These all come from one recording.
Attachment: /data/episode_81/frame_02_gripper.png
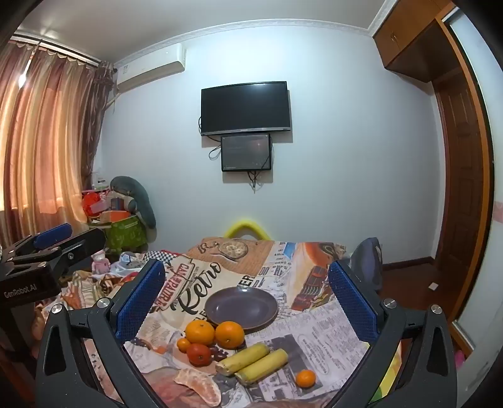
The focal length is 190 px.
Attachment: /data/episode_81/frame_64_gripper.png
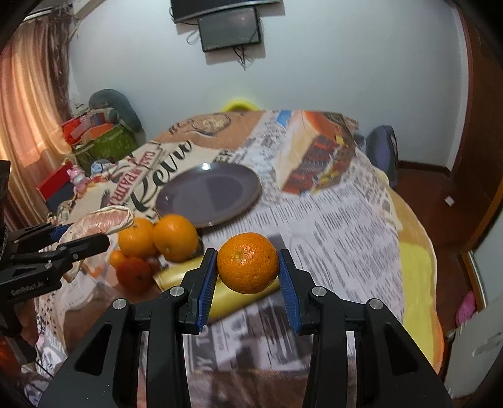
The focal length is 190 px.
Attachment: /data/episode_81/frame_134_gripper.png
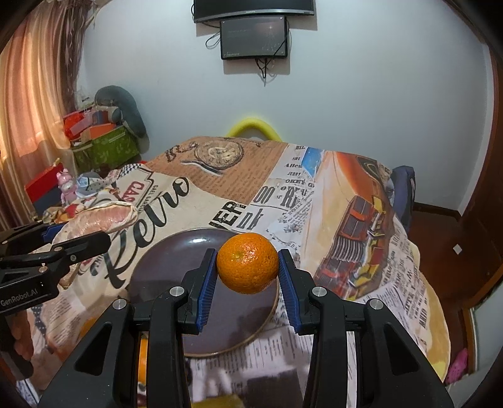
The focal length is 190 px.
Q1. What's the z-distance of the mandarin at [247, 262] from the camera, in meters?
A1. 0.10

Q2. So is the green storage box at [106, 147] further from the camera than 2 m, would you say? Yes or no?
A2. No

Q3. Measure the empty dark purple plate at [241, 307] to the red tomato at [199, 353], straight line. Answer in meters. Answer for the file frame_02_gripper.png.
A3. 0.22

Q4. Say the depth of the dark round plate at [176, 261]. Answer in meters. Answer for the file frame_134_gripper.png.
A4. 0.26

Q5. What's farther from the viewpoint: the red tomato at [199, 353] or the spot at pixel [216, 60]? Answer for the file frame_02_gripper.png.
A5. spot at pixel [216, 60]

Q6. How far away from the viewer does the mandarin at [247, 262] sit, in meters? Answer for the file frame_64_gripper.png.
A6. 0.10

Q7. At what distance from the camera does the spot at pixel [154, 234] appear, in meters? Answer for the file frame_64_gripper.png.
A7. 0.24

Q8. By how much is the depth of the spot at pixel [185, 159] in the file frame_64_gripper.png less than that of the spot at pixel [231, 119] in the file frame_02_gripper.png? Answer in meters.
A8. 0.94

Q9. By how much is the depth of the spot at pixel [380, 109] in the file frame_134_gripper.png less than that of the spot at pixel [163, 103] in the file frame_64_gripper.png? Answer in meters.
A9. 0.40

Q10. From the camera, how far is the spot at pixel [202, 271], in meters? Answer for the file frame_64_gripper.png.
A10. 0.09

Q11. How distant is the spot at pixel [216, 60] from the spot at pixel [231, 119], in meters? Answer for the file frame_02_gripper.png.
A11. 0.70

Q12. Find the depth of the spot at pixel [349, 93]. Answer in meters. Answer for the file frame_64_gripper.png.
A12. 1.04

